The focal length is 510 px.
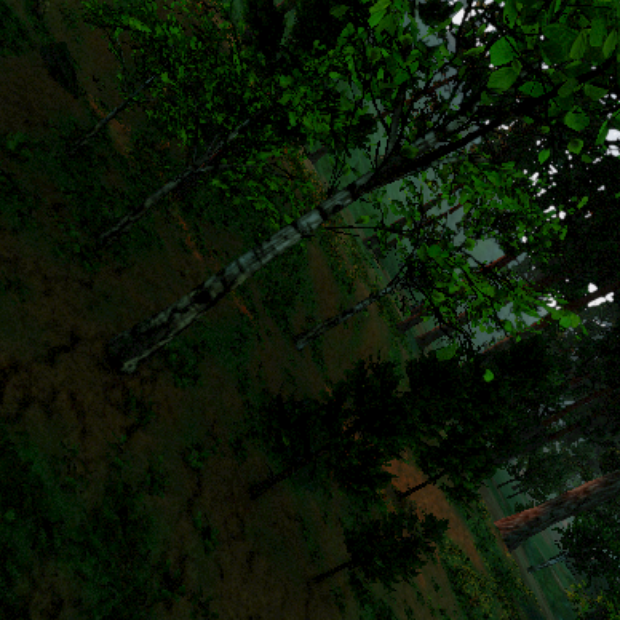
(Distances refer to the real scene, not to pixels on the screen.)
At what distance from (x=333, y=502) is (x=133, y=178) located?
13067 millimetres

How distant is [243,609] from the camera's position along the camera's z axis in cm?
1029

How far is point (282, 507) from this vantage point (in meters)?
14.0

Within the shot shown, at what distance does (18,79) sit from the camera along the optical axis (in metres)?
13.6

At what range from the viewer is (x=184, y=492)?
34.7ft

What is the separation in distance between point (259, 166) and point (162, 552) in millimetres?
8407

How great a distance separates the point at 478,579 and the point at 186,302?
23835 millimetres

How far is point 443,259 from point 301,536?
28.6 ft

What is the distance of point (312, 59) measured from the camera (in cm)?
1210

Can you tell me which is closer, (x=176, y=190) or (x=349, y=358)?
(x=176, y=190)

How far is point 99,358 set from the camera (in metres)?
10.0

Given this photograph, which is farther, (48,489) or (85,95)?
(85,95)

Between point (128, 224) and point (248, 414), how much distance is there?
665cm

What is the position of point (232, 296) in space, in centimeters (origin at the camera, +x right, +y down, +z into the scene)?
(-295, -51, 1878)

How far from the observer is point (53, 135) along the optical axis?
13865mm

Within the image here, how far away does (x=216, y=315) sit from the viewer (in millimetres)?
16033

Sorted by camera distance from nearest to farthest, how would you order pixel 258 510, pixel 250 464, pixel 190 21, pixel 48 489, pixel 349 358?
pixel 48 489 → pixel 258 510 → pixel 250 464 → pixel 190 21 → pixel 349 358

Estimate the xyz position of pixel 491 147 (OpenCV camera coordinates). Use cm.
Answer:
(1439, -1310, 4275)

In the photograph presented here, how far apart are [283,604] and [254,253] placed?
7977mm

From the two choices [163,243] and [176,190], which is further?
[176,190]

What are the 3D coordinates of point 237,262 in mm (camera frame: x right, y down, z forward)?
(-1465, -929, 9935)

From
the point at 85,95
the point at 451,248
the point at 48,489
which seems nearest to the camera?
the point at 48,489

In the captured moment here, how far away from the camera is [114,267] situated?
41.3ft
